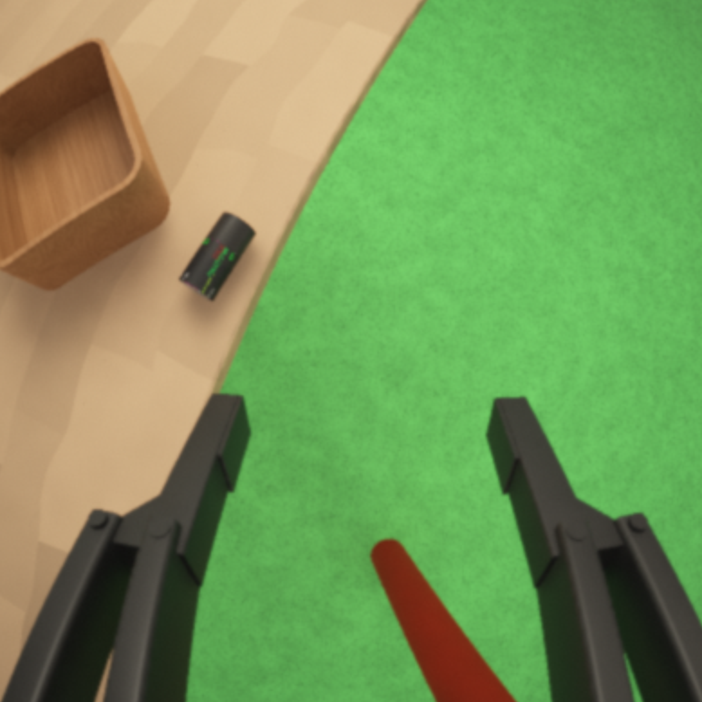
Q: gap between jaw tips and the bin at pixel <64, 166>, in millimeters? Number only.
A: 307
Q: Is the battery at pixel <217, 255> positioned less than 90 millimeters from the arm's fingertips?
A: No
Q: So how far away from us is the spot at <2, 511> in this picture, in millimeters? Number only.
A: 213
Q: Looking at this photo, what's the depth of the spot at <269, 56>, in millimeters? Number only.
A: 280
Q: Should the TCP slide left or right to align with the spot at <269, 56>?
A: left
Q: For the spot at <2, 511>, what's the left/right correction for the gripper, in millimeters?
A: left by 271
